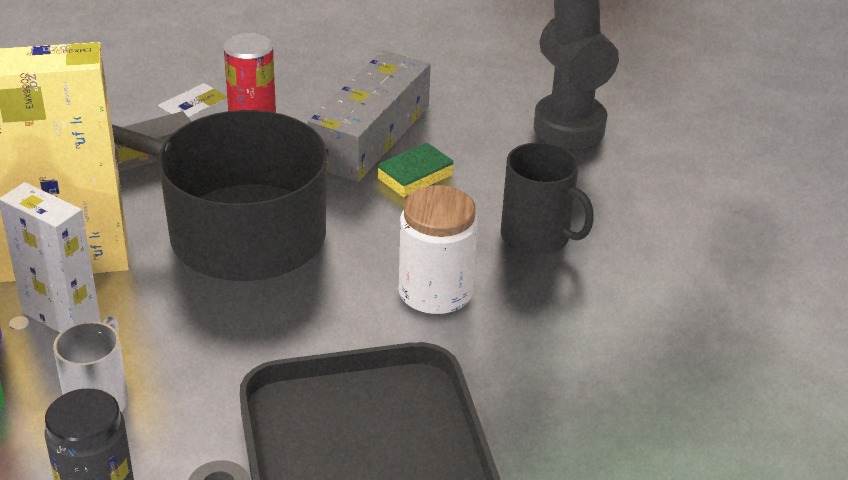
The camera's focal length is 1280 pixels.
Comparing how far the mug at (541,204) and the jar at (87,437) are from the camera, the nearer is the jar.
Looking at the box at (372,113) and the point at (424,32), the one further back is the point at (424,32).
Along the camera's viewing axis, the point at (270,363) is 138 centimetres out.
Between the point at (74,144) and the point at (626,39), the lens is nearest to the point at (74,144).
